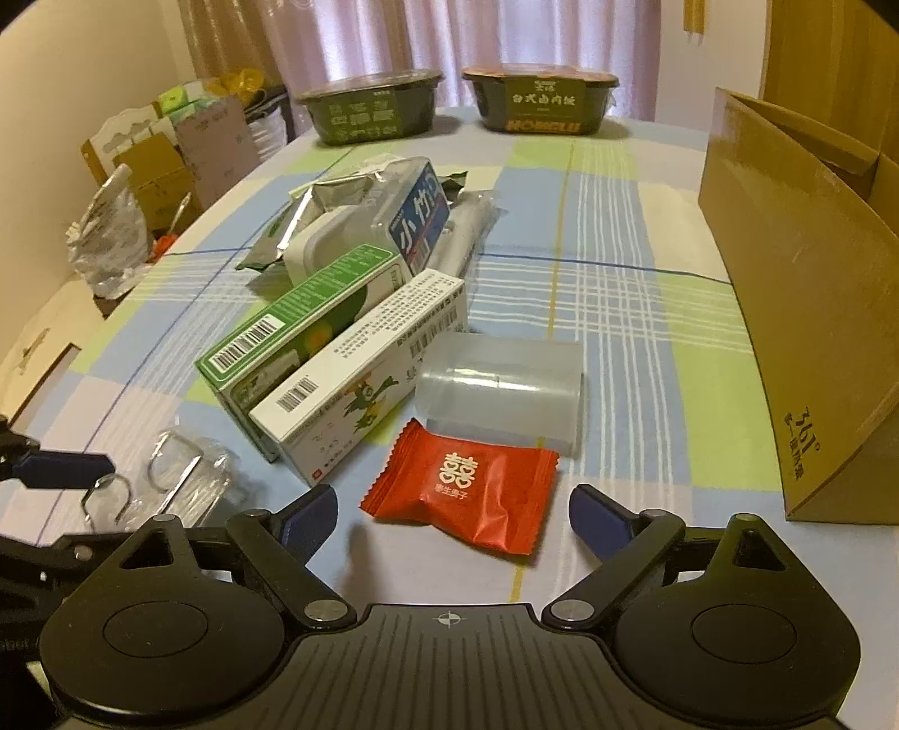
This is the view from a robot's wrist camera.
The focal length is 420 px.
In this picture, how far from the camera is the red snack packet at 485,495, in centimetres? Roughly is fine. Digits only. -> 16
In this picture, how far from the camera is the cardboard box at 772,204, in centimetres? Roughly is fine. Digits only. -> 18
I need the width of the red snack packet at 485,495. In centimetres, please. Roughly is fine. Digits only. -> 4
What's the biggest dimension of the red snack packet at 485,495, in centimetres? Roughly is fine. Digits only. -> 7
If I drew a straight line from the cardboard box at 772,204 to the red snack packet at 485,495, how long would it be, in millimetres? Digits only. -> 239
